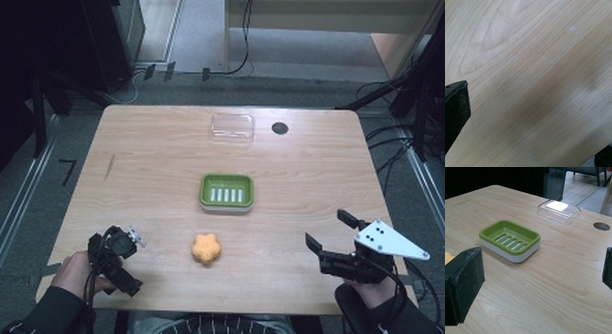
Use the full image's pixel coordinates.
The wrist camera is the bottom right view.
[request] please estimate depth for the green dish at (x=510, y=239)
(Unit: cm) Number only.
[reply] 37.7
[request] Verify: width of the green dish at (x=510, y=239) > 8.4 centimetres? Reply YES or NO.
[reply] YES.
